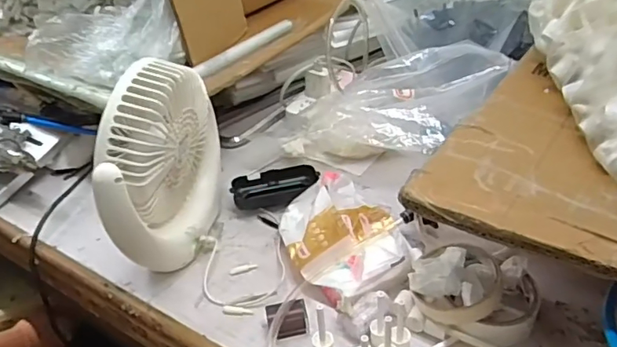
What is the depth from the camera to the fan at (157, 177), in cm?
56.0
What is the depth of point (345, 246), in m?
0.529
